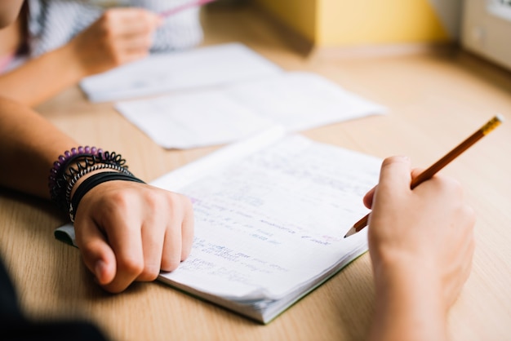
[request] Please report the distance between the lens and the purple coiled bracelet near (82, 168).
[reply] The depth is 68.4 centimeters.
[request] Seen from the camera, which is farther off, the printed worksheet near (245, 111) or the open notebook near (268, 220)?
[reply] It would be the printed worksheet.
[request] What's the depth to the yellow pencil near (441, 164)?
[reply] 59.4 centimeters or so.
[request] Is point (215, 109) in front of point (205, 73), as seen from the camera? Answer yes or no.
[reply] yes
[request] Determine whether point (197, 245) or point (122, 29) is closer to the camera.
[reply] Point (197, 245).
